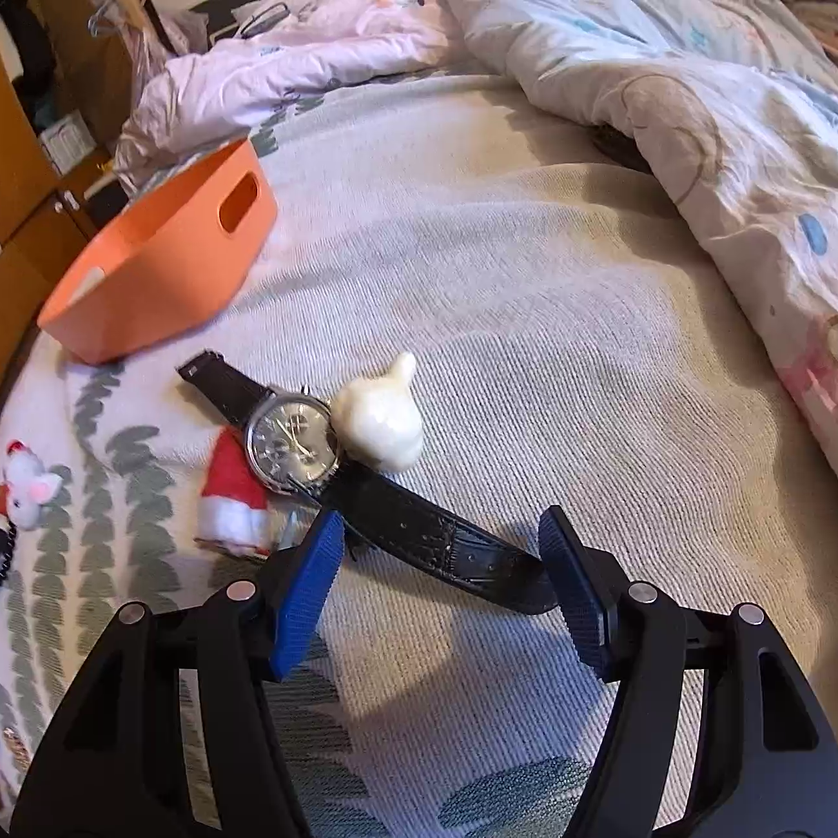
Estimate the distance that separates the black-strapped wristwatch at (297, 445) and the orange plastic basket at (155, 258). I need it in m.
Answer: 0.129 m
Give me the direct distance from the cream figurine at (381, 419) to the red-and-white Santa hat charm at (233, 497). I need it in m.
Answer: 0.059 m
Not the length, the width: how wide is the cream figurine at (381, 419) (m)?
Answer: 0.028 m
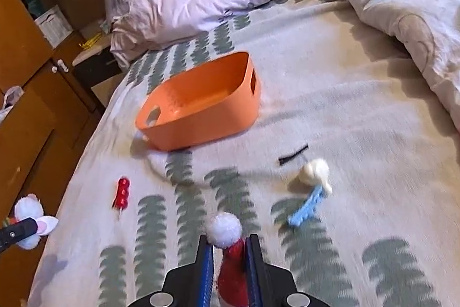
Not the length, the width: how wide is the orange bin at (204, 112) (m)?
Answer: 0.199 m
